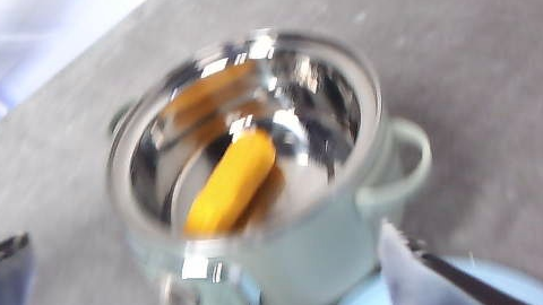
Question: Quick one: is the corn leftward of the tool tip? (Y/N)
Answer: N.

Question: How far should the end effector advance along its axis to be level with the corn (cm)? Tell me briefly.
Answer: Around 29.4 centimetres forward.

